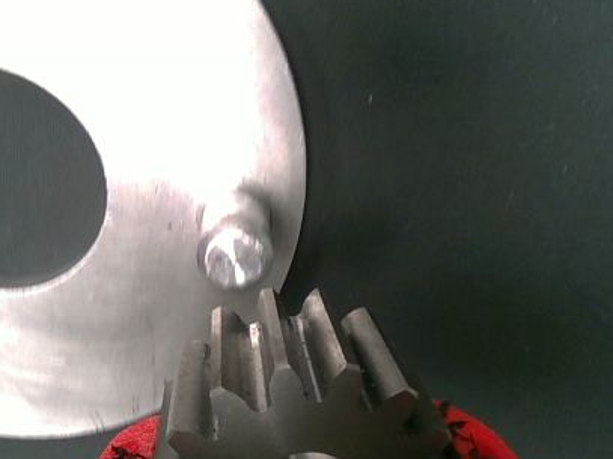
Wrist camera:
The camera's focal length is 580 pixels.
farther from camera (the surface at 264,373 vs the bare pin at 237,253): bare pin at 237,253
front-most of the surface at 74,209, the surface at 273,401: surface at 273,401
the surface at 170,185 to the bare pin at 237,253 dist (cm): 2.8
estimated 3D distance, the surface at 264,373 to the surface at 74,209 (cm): 7.6
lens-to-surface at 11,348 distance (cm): 13.4
